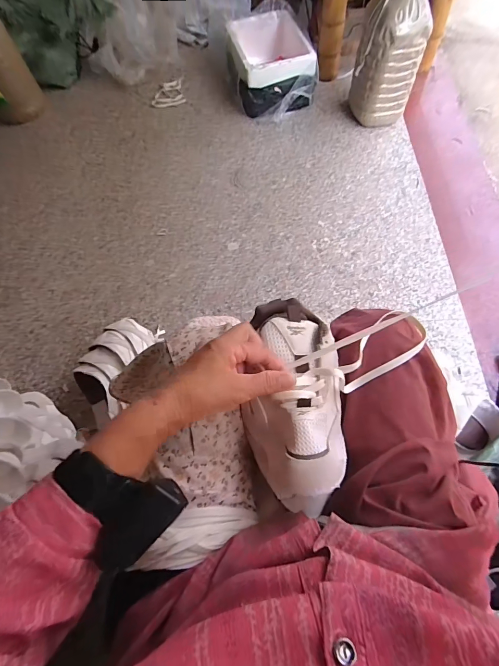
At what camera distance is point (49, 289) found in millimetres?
1018

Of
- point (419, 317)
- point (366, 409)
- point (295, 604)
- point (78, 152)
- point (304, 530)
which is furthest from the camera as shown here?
point (78, 152)

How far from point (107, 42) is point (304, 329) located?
1.660 m

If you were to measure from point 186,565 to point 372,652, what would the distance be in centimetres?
20.4

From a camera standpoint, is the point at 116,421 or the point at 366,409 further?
the point at 366,409

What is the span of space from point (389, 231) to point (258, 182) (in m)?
0.461

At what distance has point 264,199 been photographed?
1.108 meters

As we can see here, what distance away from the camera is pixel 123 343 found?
0.785 meters

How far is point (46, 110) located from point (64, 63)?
7.89 inches

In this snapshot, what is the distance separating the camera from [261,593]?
0.844 feet

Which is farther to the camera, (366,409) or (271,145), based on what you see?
(271,145)

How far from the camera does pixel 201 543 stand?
33.9 cm

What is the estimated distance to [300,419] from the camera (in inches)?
13.55

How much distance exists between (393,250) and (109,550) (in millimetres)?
983

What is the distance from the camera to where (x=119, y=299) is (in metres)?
0.975

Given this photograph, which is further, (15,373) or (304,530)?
(15,373)

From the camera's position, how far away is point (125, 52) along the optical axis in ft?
4.655

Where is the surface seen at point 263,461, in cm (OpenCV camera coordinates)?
(1.7, 14.5, 37.9)

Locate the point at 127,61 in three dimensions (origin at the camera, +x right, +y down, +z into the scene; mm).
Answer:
(-480, -1082, 1420)

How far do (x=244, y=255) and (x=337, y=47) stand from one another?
926mm

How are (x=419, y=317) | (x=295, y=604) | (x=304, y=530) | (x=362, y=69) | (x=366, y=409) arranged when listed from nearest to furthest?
(x=295, y=604)
(x=304, y=530)
(x=366, y=409)
(x=419, y=317)
(x=362, y=69)

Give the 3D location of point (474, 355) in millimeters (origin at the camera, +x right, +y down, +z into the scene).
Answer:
(572, 57, 821)

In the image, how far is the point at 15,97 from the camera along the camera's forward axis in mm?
1313
